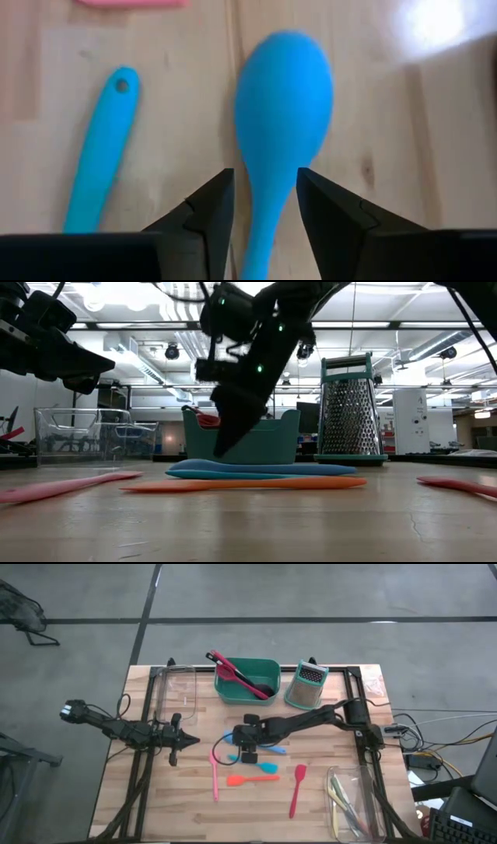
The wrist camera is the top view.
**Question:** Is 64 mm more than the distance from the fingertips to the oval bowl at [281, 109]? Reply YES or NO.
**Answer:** YES

